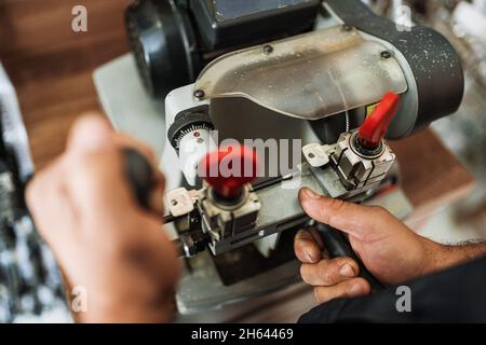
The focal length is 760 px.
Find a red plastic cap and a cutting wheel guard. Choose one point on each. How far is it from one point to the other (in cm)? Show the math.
Red plastic cap: pixel (229, 169), depth ≈ 60.1 cm
Cutting wheel guard: pixel (307, 73), depth ≈ 75.0 cm
Difference across the image ≈ 12.1 cm
Depth difference = 75.0 - 60.1 = 14.9 cm
Straight-line distance = sqrt(difference across the image^2 + depth difference^2) = sqrt(12.1^2 + 14.9^2) = 19.2 cm
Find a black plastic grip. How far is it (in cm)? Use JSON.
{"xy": [346, 250], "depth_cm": 76.5}
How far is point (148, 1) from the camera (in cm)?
84.1
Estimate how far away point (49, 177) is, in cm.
53.3
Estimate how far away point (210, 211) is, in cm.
63.9
